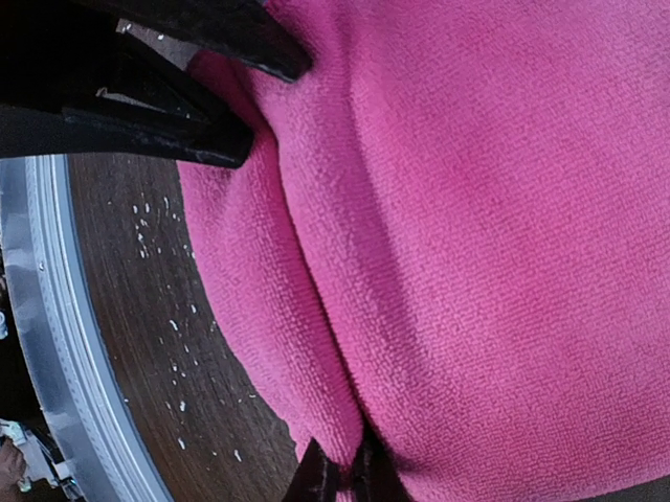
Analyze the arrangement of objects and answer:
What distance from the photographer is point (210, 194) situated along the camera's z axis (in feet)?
0.320

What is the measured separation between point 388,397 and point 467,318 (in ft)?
0.084

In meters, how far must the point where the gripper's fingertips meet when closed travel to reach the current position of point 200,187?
0.085

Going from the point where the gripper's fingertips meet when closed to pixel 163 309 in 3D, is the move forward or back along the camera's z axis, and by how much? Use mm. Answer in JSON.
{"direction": "forward", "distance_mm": 63}

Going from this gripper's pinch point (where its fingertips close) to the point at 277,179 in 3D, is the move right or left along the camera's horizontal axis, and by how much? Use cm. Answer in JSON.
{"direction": "left", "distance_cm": 1.7}

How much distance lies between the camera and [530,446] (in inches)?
2.60

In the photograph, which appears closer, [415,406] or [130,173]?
[415,406]

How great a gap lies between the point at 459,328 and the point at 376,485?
0.125 feet

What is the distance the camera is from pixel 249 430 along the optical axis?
0.442 feet

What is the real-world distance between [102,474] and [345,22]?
1.600 feet

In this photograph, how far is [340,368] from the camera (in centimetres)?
8.0

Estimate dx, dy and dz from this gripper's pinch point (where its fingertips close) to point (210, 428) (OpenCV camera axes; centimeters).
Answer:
(-6.4, 3.3, 5.8)

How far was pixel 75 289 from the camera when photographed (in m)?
0.234

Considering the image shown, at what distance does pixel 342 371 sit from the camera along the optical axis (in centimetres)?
7.9

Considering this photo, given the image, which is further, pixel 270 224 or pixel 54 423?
pixel 54 423

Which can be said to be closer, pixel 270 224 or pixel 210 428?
pixel 270 224

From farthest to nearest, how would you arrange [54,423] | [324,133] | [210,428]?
[54,423] > [210,428] > [324,133]

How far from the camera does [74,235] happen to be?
0.238 meters

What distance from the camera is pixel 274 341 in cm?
8.1

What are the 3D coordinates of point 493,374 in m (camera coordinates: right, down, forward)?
(0.034, 0.028, 0.070)

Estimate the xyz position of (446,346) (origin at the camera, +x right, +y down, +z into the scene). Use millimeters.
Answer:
(23, 22, 74)

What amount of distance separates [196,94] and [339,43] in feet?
0.147

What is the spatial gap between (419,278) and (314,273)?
0.024 m

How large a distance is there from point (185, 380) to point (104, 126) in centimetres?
12.8

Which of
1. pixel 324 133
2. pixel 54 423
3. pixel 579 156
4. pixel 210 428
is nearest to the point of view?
pixel 579 156

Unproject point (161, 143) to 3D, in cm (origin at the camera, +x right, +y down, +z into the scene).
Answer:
(-4.4, -2.6, 7.8)

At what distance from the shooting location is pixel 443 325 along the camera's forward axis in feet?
0.244
